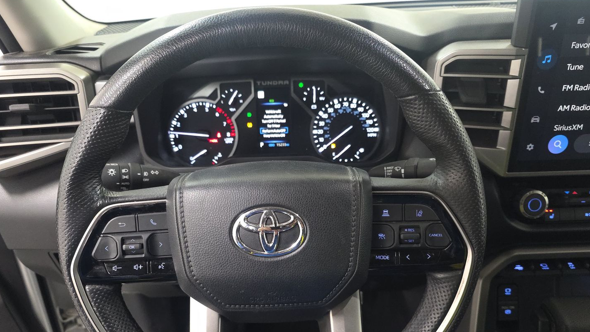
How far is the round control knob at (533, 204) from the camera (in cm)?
53.5
